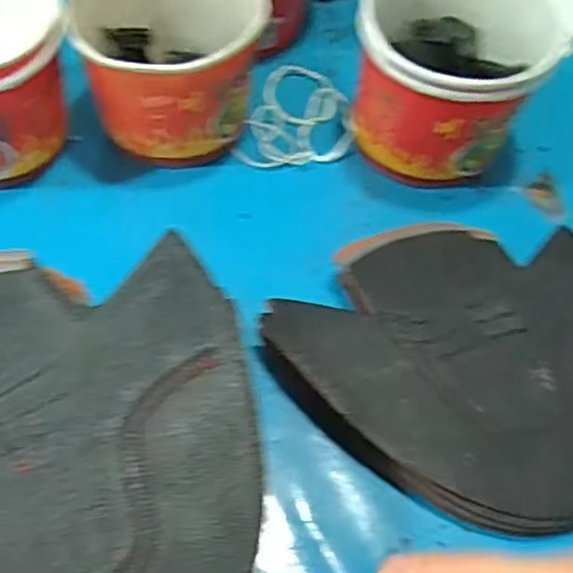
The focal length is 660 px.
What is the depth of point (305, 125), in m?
0.449
